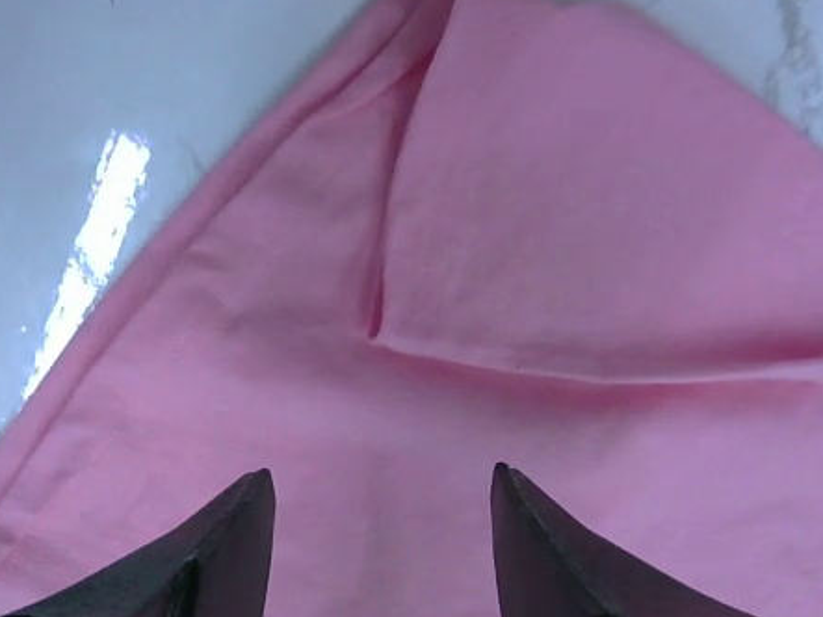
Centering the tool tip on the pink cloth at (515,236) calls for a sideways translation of 4.1 cm to the right.
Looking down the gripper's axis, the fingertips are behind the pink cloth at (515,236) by 9.6 cm.
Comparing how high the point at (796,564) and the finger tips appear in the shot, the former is lower.
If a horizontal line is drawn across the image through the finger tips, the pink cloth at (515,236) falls above it.
